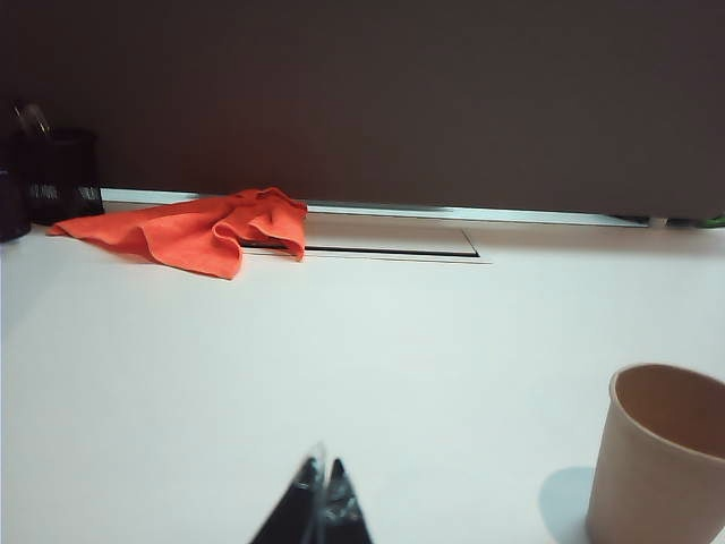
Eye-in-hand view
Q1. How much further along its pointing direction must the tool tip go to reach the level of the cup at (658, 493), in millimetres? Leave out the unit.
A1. 92

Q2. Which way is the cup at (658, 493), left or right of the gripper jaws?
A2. right

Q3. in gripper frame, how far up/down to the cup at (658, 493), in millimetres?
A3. 120 down

